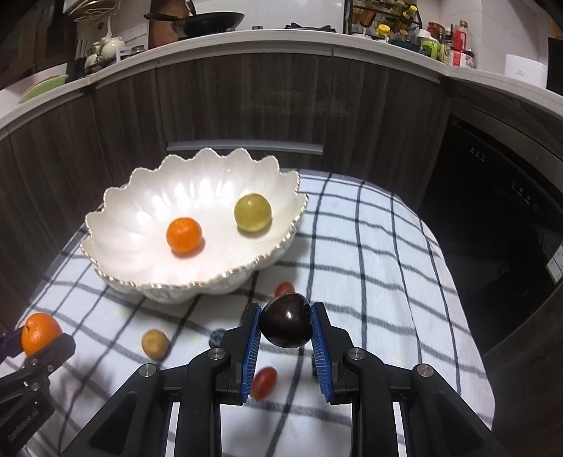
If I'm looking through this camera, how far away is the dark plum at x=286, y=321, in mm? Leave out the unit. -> 103
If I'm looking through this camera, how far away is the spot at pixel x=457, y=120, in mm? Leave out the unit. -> 494
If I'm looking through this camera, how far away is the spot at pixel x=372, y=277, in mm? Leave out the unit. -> 247
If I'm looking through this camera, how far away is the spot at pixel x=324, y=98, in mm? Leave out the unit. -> 633
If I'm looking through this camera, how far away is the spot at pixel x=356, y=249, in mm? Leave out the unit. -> 284
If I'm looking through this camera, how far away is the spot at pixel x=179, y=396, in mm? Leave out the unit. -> 58
